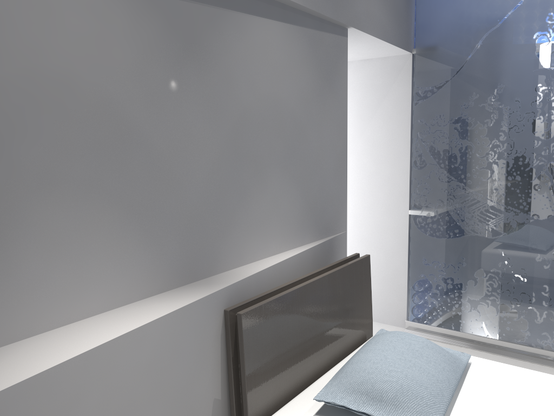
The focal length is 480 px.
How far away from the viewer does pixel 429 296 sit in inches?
136

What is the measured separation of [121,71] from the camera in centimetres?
145

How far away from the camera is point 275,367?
1.81 m

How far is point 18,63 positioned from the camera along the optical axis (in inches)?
47.4

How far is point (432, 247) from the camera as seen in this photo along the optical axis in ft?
11.1

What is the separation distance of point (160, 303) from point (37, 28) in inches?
33.7

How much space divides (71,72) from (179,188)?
0.52 metres

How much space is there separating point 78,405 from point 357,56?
2.94 meters

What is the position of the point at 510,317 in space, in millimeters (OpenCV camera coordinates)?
(1531, 718, 3146)

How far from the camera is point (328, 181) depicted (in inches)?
98.6

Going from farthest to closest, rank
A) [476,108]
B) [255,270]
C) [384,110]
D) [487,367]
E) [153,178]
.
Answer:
[384,110] > [476,108] > [487,367] > [255,270] > [153,178]

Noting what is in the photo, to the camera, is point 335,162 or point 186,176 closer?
point 186,176

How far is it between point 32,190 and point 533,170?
2.81 m

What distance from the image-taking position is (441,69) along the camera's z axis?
3215 mm

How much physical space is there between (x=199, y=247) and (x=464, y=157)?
215 centimetres

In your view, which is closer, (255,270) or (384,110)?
(255,270)

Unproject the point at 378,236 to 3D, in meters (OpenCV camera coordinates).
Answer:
(0.77, 0.22, 3.65)

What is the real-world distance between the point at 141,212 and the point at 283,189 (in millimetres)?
797

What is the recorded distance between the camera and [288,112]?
2.17 metres

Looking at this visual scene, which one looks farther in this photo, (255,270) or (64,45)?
(255,270)

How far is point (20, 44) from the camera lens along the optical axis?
3.95 ft

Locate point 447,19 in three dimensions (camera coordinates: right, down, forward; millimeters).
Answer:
(1119, -1240, 3155)

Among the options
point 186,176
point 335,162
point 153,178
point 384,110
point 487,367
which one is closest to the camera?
point 153,178
